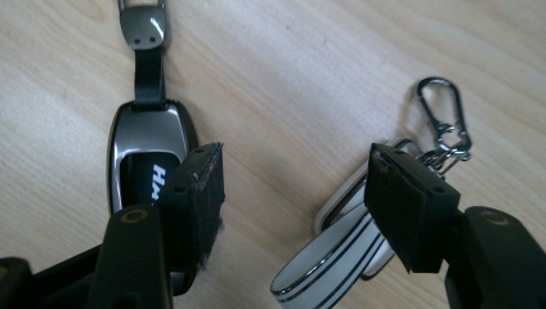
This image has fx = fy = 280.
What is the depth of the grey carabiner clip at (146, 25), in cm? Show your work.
Physical span ≈ 1.9 cm
Opposite edges: (121, 25), (166, 25)
Apparent span = 166 - 121 = 45 px
Depth = focal length · physical span / apparent span = 280 · 1.9 / 45 = 11.8 cm
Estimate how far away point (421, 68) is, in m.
0.149
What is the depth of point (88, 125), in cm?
13.3
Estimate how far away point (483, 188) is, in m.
0.154
